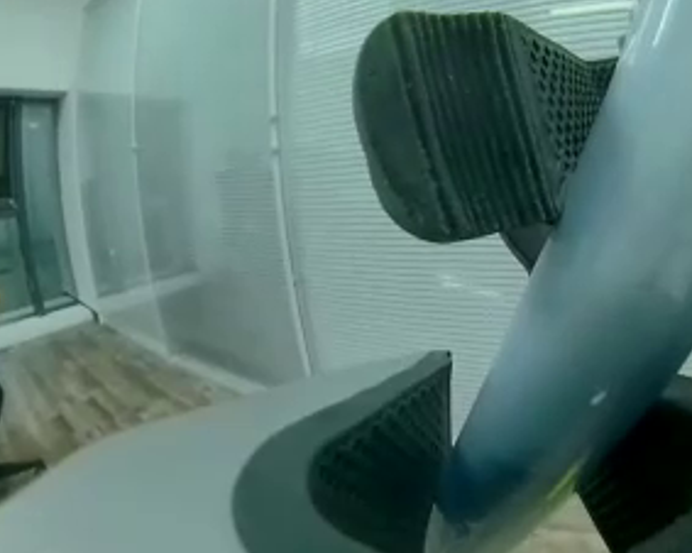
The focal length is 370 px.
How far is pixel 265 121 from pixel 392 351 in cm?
94.0

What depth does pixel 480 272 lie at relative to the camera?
39.84 inches

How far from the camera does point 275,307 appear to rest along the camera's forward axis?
5.316 feet

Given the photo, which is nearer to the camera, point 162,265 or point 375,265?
point 375,265

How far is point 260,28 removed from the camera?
1278 mm

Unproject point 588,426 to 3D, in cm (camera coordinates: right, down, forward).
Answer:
(4.9, 3.7, 7.1)

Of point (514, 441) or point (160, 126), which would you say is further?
point (160, 126)

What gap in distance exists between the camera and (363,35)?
3.335ft

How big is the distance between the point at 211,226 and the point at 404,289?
1.003m

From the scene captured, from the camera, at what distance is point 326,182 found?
4.130ft

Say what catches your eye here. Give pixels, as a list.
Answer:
- pale pole (685, 133)

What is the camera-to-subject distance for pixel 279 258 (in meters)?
1.507

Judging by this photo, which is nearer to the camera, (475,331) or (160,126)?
(475,331)

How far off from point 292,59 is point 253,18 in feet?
1.016

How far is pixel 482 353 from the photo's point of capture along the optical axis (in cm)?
109.5

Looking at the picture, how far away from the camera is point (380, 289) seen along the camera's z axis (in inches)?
49.38

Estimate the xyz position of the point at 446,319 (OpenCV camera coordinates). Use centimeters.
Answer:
(29.5, 13.8, 113.4)

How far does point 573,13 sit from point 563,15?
2.6cm
